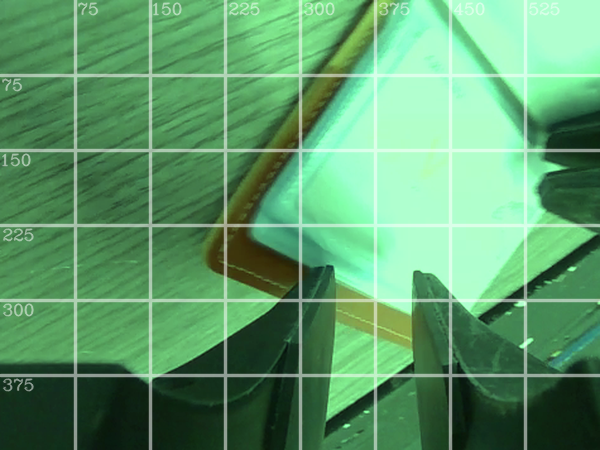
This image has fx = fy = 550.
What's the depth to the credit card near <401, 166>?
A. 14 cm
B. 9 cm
A
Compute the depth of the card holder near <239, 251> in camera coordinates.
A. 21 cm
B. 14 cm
B
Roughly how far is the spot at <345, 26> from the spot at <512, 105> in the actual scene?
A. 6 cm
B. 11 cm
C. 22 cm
A
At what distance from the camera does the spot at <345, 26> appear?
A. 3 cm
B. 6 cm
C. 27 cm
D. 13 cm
D
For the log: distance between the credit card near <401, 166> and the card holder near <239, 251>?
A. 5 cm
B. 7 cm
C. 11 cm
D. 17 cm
A
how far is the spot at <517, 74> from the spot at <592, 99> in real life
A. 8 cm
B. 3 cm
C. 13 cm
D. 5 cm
B
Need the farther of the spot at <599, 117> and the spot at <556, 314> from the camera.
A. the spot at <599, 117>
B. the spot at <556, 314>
B
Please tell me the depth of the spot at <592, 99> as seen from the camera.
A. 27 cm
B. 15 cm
B
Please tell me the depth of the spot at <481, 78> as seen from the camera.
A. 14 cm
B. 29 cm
A
